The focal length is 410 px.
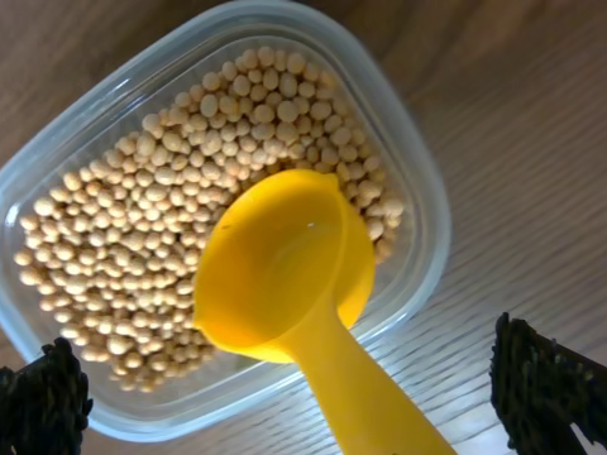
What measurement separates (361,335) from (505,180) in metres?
0.107

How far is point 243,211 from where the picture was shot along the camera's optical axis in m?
0.153

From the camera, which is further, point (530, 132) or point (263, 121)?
point (530, 132)

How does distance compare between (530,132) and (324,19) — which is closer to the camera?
(324,19)

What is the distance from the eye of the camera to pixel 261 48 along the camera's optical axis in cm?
13.3

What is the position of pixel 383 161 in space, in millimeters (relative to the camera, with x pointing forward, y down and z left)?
(139, -22, -26)

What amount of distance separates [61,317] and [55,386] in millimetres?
90

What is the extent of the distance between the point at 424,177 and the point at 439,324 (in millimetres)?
112

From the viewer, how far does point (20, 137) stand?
20.5 cm

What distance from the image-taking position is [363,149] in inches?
5.74

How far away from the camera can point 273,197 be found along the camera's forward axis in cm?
15.0

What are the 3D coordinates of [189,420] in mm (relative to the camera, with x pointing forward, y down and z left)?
(150, 72, 43)

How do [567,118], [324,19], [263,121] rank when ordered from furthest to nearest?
[567,118], [263,121], [324,19]

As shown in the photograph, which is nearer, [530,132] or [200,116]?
[200,116]

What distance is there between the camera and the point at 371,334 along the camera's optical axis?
13.9cm

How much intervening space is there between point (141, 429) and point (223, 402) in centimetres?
3.4

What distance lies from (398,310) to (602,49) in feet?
0.482

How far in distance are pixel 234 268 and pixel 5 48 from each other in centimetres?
17.1

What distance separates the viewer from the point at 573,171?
0.191 metres

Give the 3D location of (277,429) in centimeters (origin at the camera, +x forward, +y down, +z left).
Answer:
(23.0, 11.3, 1.5)

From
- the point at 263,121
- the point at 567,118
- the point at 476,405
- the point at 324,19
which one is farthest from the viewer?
the point at 476,405

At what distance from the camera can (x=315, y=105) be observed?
0.471ft

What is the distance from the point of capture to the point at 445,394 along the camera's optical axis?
0.714 feet
